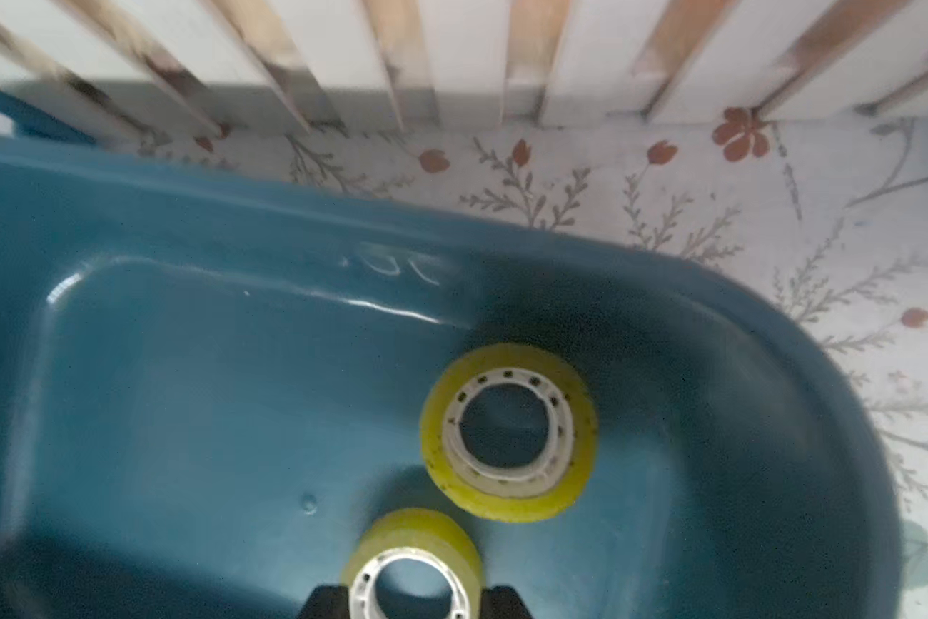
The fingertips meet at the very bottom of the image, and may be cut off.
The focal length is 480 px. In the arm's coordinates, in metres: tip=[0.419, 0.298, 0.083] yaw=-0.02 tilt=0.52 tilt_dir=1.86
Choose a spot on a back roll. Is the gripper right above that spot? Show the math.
Back roll: at (509, 431)
Where the gripper would land: (441, 532)
Offset right in the image ≈ 0.020 m
Offset up in the image ≈ 0.027 m
Image right, in the arm's axes = (cos(yaw), sin(yaw)) = (cos(-0.02), sin(-0.02)) = (1.000, -0.020)
Image up, in the arm's axes = (-sin(yaw), cos(yaw)) = (0.020, 1.000)
Move = offset right × image right + offset up × image up = 0.020 × (1.000, -0.020) + 0.027 × (0.020, 1.000) = (0.021, 0.027) m
New position = tip + move = (0.419, 0.298) + (0.021, 0.027) = (0.440, 0.325) m
Distance to move = √(0.021² + 0.027²) = 0.034 m
Lined up (within 0.02 m)? 0.034 ≥ 0.02, so no
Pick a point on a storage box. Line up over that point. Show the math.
Storage box: at (177, 443)
Where the gripper would land: (441, 532)
Offset right in the image ≈ -0.094 m
Offset up in the image ≈ 0.020 m
Image right, in the arm's axes = (cos(yaw), sin(yaw)) = (cos(-0.02), sin(-0.02)) = (1.000, -0.020)
Image up, in the arm's axes = (-sin(yaw), cos(yaw)) = (0.020, 1.000)
Move = offset right × image right + offset up × image up = -0.094 × (1.000, -0.020) + 0.020 × (0.020, 1.000) = (-0.094, 0.022) m
New position = tip + move = (0.419, 0.298) + (-0.094, 0.022) = (0.325, 0.320) m
Distance to move = √((-0.094)² + 0.022²) = 0.097 m
Lined up already (within 0.02 m)? 0.097 ≥ 0.02, so no
